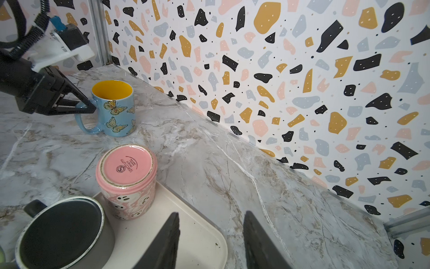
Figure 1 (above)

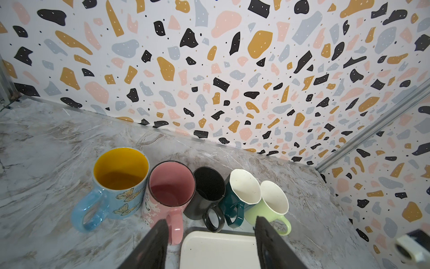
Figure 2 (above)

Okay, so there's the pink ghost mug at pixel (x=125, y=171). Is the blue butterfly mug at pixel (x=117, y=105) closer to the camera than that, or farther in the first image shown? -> Farther
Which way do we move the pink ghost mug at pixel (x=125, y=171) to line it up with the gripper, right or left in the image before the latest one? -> Right
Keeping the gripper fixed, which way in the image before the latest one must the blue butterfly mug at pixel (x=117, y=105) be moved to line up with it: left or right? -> Right
